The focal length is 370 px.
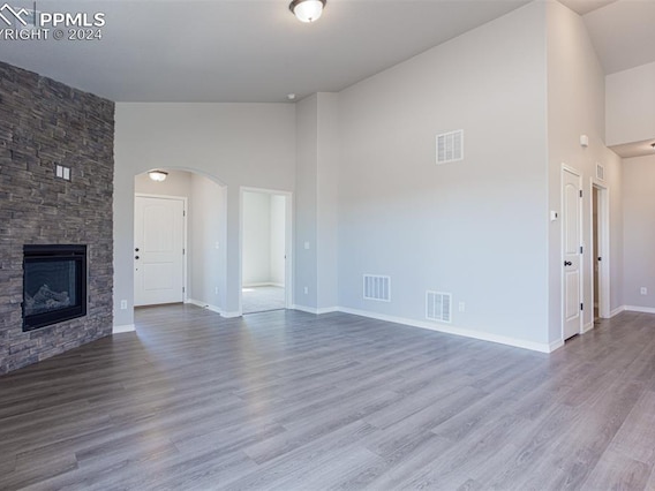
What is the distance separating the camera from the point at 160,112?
540 cm

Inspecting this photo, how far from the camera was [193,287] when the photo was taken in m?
7.50

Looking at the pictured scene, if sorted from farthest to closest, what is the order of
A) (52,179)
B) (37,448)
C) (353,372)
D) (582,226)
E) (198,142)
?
1. (198,142)
2. (582,226)
3. (52,179)
4. (353,372)
5. (37,448)

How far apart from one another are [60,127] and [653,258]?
8.88 m

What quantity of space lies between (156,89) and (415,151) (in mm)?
3561

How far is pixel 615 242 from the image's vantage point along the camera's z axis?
20.2 feet

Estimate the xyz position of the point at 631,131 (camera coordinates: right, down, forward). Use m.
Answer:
(4.56, -1.70, 5.54)

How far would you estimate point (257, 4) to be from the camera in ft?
11.0

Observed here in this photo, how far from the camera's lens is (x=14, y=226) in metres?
3.61

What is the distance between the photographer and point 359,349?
411cm

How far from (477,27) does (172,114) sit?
4285 mm

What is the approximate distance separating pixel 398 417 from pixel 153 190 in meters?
6.35

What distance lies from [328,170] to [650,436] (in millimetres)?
5226

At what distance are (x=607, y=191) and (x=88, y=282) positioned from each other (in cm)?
754

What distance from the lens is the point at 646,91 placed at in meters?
5.42

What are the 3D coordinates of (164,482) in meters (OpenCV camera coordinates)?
(-0.81, 1.18, 1.85)

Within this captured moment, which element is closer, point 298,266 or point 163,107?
point 163,107

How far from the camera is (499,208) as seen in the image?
431cm

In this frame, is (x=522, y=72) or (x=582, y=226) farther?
(x=582, y=226)

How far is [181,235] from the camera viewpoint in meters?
7.46

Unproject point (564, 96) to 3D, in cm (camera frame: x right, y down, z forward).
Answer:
(277, -174, 432)

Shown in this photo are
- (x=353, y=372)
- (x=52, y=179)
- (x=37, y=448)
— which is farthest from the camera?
(x=52, y=179)

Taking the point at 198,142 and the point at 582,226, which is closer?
the point at 582,226
